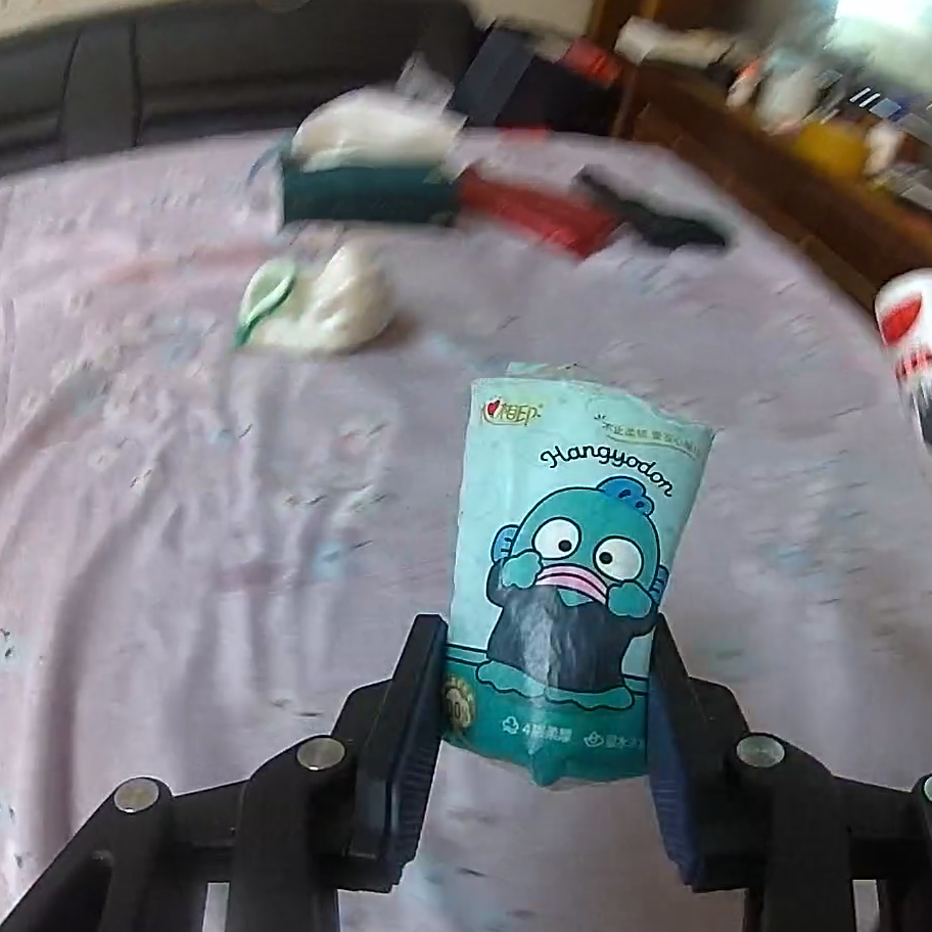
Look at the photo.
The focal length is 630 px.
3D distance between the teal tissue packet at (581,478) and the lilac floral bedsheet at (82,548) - 26 cm
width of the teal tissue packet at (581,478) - 4 cm
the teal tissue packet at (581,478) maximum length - 7 cm
